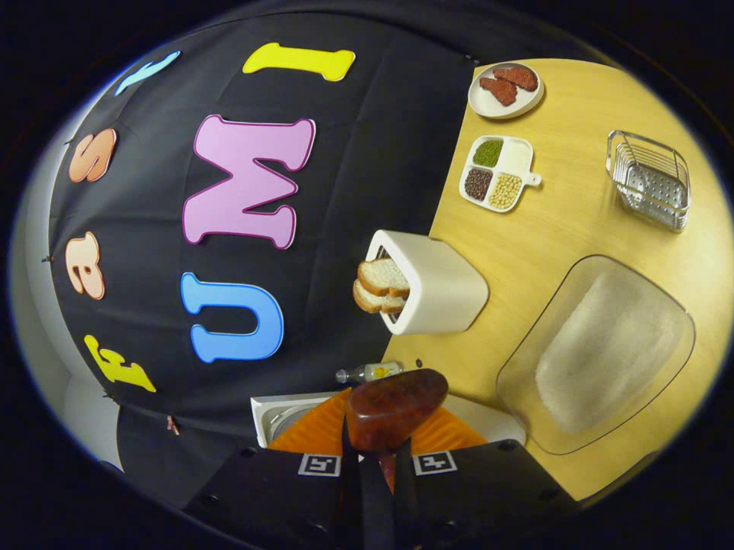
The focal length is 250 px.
[request] Point 368,318 nearer to the lens than the toaster seen at 436,284?
[reply] No.
[request] In terms of distance from the camera, does point 381,170 exceed point 348,273?
[reply] No.
[request] Range to point 328,118 in meters? Number only.
[reply] 0.469
[request] Can you estimate how far the toaster seen at 436,284 is from point 201,333 in meters? Number only.
[reply] 0.665
